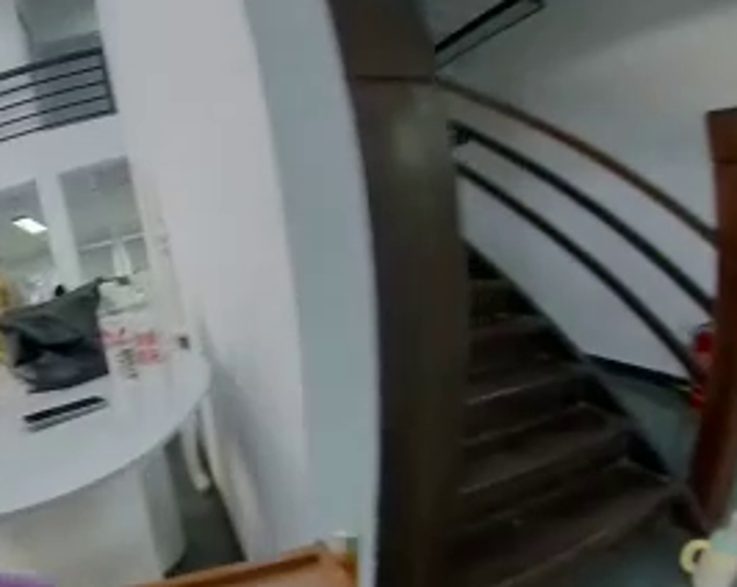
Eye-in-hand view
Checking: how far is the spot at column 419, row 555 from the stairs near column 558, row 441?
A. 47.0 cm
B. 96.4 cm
B

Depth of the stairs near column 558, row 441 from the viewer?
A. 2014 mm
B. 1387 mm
B

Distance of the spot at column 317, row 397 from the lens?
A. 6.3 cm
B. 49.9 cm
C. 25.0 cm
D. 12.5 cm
B

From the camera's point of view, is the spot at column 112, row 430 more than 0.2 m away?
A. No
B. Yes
B

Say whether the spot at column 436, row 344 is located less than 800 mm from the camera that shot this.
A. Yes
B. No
A

